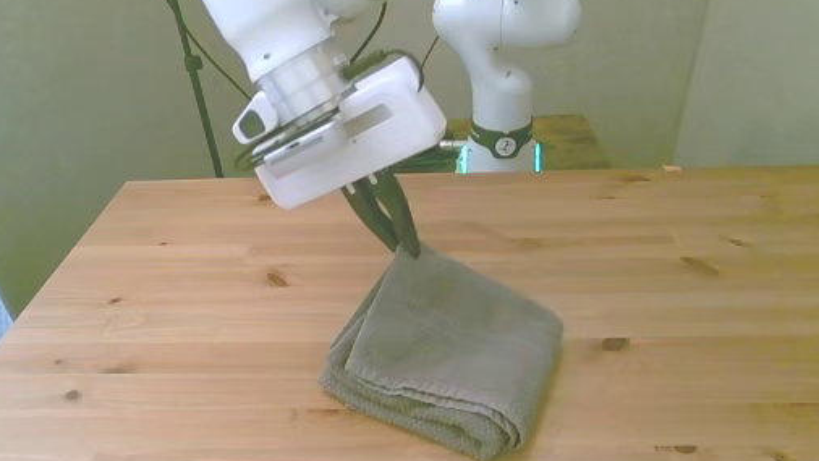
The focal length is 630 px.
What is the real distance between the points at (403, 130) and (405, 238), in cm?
12.1
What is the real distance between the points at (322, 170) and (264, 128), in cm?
6.8
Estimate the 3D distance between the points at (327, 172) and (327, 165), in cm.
0.7
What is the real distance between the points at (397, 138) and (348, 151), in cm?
5.3
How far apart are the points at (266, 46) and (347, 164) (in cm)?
13.1
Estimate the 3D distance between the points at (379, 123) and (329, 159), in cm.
6.9
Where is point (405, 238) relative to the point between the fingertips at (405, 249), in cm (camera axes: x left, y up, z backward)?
0.0, 1.2, 1.7
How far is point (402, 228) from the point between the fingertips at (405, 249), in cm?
3.0
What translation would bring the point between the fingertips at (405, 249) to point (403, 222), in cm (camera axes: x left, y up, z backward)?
0.2, 2.9, 1.5
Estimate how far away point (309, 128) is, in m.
0.589
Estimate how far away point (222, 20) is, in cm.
55.3
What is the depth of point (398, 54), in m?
0.555
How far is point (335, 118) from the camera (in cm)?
59.0
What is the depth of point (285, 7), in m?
0.547
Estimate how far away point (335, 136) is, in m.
0.602
